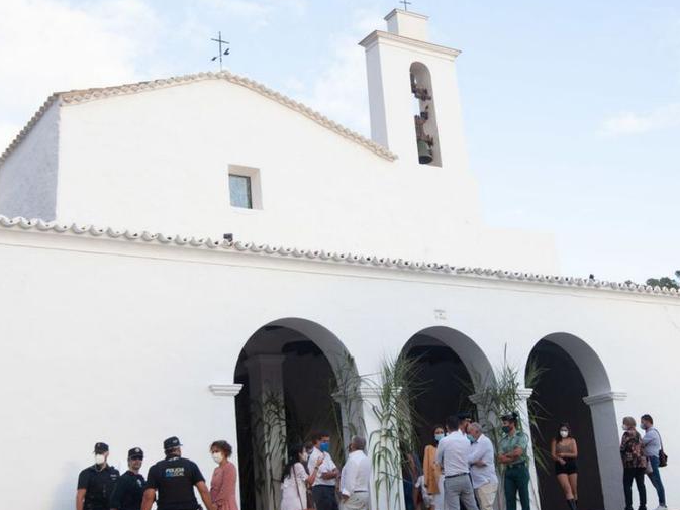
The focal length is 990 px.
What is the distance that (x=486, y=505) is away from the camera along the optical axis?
9866 millimetres

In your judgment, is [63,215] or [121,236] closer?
[121,236]

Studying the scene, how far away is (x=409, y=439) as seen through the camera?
11793 millimetres

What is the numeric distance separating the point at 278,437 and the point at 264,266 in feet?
9.81

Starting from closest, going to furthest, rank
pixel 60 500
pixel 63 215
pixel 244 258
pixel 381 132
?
1. pixel 60 500
2. pixel 244 258
3. pixel 63 215
4. pixel 381 132

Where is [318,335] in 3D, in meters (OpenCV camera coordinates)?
(-0.25, 0.97, 11.93)

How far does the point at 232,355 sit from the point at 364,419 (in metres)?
1.82

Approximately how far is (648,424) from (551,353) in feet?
10.0

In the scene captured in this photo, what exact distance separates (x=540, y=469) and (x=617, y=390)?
234 cm

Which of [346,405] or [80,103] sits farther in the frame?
[80,103]

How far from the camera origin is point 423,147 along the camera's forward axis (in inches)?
706

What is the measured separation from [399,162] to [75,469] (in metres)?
9.08

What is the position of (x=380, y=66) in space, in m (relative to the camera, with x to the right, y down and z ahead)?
(0.72, -3.35, 17.49)

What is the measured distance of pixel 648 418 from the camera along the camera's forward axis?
13247 mm

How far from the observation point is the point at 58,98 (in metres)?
14.0

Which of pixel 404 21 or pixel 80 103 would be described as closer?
pixel 80 103

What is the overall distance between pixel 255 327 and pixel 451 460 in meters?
2.87

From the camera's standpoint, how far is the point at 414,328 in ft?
40.9

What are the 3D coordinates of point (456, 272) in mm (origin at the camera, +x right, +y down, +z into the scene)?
(1529, 226, 12937)

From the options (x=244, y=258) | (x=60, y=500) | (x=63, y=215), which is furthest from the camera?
(x=63, y=215)

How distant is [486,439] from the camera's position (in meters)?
9.80

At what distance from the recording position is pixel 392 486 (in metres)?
11.6

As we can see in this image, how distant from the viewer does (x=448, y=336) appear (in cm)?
1306
